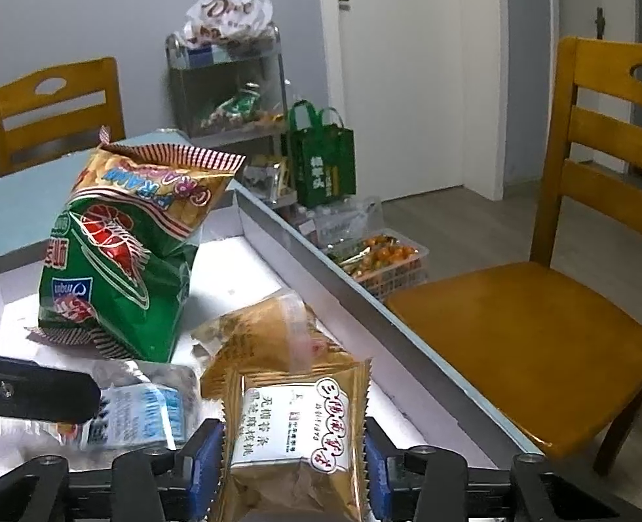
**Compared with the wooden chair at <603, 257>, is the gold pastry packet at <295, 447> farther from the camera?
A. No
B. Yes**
A.

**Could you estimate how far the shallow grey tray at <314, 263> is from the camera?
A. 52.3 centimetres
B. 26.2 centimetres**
B.

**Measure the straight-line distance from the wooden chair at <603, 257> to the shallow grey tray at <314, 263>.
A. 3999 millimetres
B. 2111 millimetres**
B.

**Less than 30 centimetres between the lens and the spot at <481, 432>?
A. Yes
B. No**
A.

